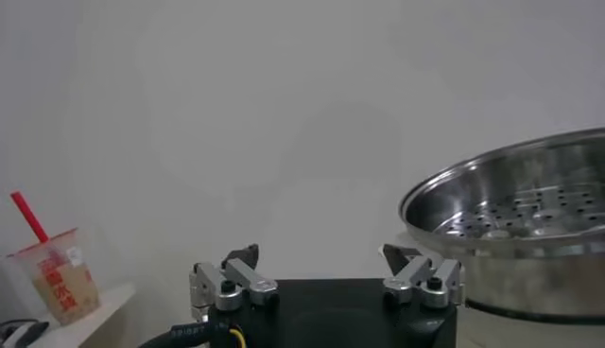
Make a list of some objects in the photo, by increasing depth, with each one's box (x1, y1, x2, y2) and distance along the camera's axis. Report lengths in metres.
stainless steel steamer pot: [400, 129, 605, 323], 0.398 m
plastic drink cup: [11, 229, 99, 325], 0.488 m
red straw: [10, 191, 49, 243], 0.492 m

